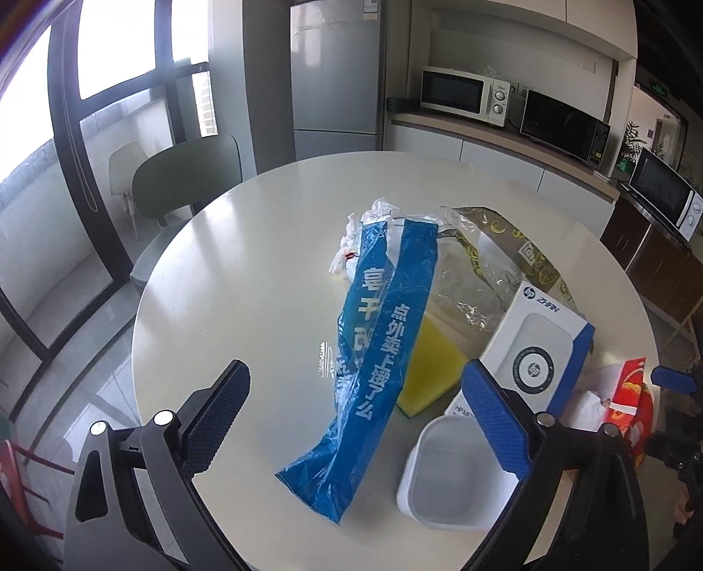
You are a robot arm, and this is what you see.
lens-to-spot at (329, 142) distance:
1.232 metres.
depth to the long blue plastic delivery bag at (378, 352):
0.164 metres.
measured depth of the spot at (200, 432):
0.066 metres.
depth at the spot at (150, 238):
1.618 metres.
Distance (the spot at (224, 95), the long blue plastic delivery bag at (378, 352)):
1.717 metres.
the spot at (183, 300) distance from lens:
0.250 metres.
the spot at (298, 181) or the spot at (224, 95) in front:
The spot at (298, 181).
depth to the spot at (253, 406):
0.178 metres.
